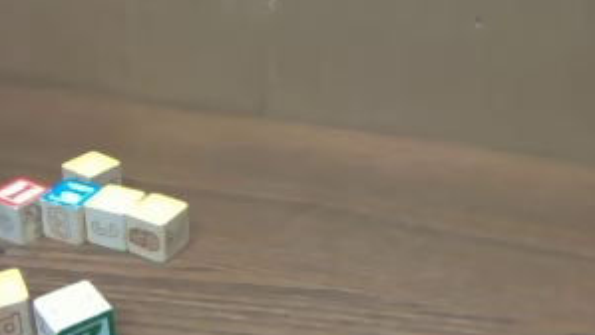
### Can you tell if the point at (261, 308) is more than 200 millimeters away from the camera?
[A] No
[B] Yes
B

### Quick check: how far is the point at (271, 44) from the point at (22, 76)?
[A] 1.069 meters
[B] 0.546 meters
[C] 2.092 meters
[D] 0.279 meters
D

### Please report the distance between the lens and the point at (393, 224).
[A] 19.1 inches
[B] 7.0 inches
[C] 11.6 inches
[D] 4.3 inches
A

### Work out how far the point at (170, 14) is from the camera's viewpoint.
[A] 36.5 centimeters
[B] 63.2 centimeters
B

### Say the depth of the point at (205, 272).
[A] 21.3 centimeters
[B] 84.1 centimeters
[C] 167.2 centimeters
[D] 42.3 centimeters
D

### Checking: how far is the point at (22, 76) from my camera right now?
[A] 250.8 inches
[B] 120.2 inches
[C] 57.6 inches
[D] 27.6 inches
D

